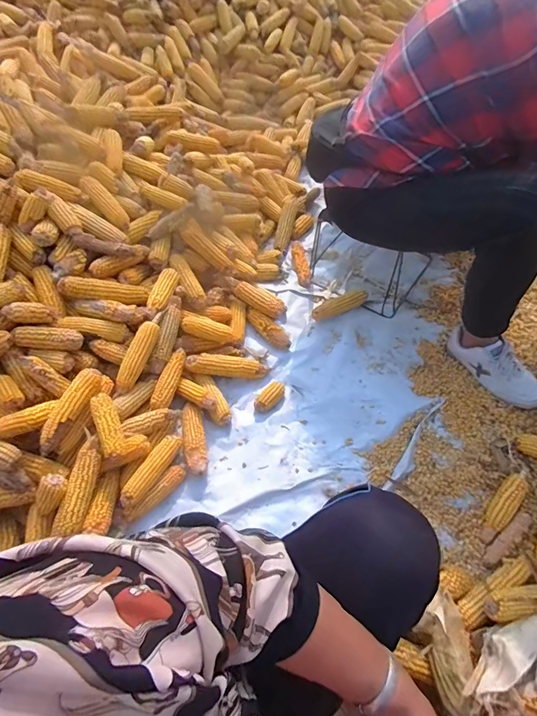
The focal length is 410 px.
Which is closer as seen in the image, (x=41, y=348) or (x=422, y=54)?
(x=422, y=54)

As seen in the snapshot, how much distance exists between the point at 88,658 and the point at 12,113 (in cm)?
140.1

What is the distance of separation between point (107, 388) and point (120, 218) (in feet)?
1.528

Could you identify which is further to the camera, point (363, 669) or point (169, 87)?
point (169, 87)

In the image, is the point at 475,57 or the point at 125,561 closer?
the point at 125,561

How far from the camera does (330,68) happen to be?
1948 mm

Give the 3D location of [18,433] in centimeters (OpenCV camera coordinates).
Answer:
(-50.1, 15.2, 81.4)

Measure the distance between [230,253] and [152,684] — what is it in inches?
42.53

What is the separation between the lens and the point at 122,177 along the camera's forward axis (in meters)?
1.160

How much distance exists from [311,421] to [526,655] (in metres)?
0.582

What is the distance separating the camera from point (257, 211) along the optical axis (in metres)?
1.377

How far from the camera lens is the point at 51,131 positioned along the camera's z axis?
1132mm

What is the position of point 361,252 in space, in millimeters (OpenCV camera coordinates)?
(312, -353, 1360)

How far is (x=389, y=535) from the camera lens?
462 millimetres

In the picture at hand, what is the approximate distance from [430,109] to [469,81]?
0.075 meters

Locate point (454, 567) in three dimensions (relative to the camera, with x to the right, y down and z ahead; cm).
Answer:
(37.2, 42.0, 81.4)

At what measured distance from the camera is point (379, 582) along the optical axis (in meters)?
0.442

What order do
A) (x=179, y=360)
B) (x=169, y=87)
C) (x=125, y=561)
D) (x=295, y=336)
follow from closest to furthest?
1. (x=125, y=561)
2. (x=179, y=360)
3. (x=295, y=336)
4. (x=169, y=87)

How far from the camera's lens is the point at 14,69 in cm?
135.3

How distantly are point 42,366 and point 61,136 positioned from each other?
669mm

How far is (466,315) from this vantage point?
903mm

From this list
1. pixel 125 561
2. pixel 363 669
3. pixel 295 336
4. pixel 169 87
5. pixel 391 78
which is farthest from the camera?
pixel 169 87

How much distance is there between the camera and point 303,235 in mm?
1419
